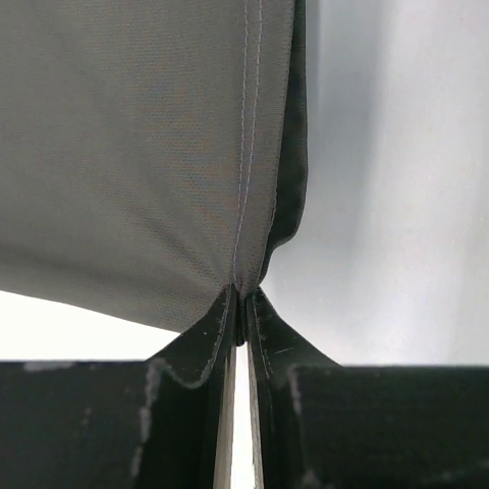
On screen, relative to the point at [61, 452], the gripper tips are higher.
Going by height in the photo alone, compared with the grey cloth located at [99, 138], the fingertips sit lower.
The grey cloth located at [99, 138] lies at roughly 18.1 centimetres from the camera.
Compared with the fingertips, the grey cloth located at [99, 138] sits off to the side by 6.5 centimetres left.
